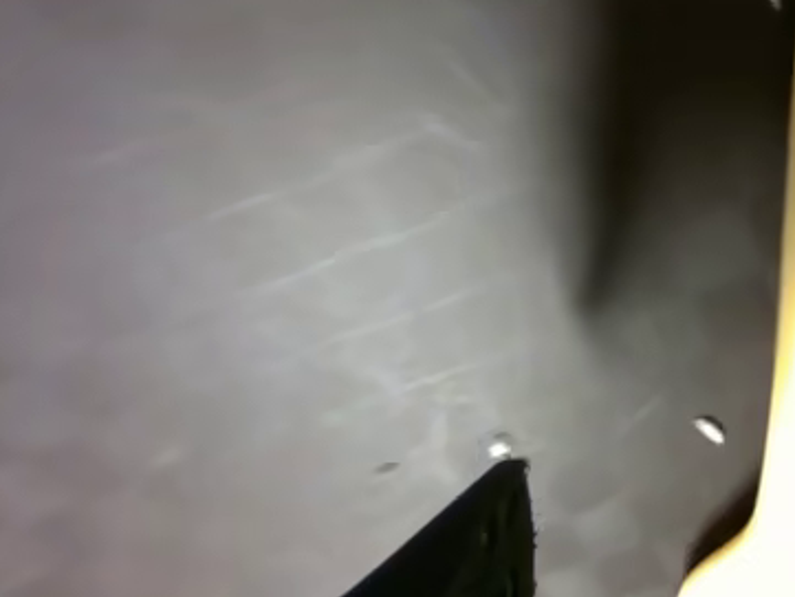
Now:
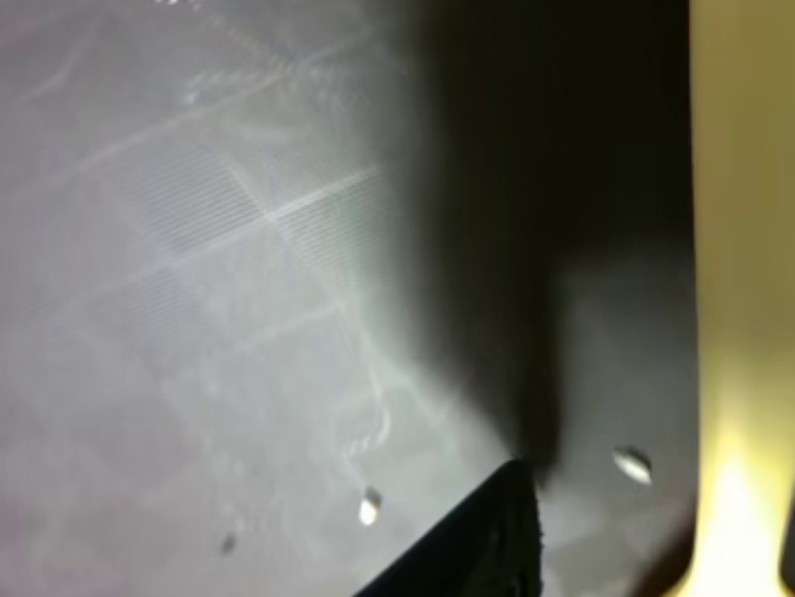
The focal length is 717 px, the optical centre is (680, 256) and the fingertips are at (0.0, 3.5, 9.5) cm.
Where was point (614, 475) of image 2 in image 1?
[693, 438]
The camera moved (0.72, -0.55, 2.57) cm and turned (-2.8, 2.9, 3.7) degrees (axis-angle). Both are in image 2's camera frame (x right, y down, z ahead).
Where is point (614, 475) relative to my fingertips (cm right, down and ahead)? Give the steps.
Match in image 1: (693, 438)
Lens distortion: small
Without the rotation = (693, 438) rotated by (2.8, -2.9, -3.7) degrees = (667, 401)
Parallax in y = 401 - 475 = -74 px
Pixels from centre = 401 - 256 = 145 px
Depth = (focal length × move down - pixels from centre × move ahead) / parallax = (717 × (-0.55) - 145 × 2.57) / (-74) = (-394.35 - 372.65) / (-74) = -767 / (-74) = 10.4 cm
Right of the camera = (x - centre x) × depth / focal length = (614 - 680) × 10.4 / 717 = -1.0 cm
Down from the camera = (y - centre y) × depth / focal length = (475 - 256) × 10.4 / 717 = 3.2 cm
From the fingertips = (right, down, depth) - fingertips = (-1.0, 3.2, 10.4) - (0.0, 3.5, 9.5) = (-1.0, -0.3, 0.9) cm
Between the fingers? maybe
